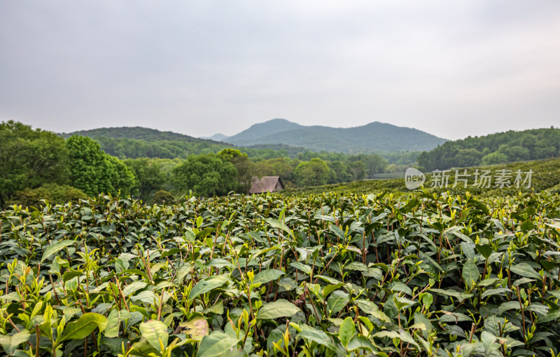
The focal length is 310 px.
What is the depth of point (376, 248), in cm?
62.7
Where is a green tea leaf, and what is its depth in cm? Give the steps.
Position in the image: (277, 310)
Edges: (257, 313), (298, 307)
Apparent size = √((298 - 257)² + (313 - 307)²) = 41 px
Real size ≈ 7.4 cm
Depth = focal length × real size / apparent size = 310 × 7.4 / 41 = 56.0 cm
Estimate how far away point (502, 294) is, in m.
0.58
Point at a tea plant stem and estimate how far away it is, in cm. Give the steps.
Position in the image: (521, 313)
Edges: (518, 285), (526, 344)
Apparent size = √((526 - 518)² + (344 - 285)²) = 60 px
Real size ≈ 10.8 cm
Depth = focal length × real size / apparent size = 310 × 10.8 / 60 = 55.8 cm
